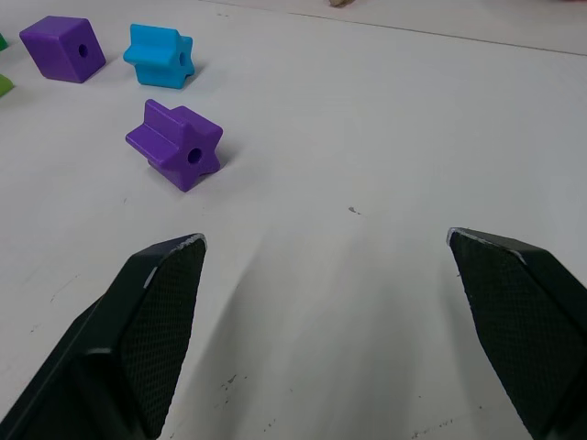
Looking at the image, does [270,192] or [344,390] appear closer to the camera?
[344,390]

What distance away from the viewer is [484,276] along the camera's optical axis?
8.5cm

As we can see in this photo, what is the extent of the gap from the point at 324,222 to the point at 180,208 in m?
0.065

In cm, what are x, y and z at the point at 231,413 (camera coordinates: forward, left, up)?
(10.5, 1.8, -5.8)

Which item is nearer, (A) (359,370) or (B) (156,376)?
(B) (156,376)

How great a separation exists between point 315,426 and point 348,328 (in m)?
0.032

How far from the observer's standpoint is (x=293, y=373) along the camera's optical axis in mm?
113

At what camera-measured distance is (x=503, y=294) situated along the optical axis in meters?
0.077

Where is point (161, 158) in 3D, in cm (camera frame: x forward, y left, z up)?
(14.9, 5.5, 2.5)

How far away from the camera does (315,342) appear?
0.119 m

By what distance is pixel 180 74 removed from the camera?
219mm

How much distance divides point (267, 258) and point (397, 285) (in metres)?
0.050

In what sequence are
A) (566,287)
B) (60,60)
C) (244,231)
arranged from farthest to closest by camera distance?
(60,60) → (244,231) → (566,287)

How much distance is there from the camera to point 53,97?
223 mm

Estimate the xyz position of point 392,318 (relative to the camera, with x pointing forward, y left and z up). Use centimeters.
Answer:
(12.4, -3.4, -3.5)

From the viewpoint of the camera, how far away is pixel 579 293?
0.063 m

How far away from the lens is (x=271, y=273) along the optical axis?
5.36 inches

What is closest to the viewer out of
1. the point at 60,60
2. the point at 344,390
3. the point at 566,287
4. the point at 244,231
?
the point at 566,287

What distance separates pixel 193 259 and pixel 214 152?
0.277ft

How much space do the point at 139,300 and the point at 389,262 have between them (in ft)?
0.323

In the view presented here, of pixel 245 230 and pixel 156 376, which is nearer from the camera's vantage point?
pixel 156 376

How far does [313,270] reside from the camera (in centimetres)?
13.7

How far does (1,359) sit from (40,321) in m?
0.015
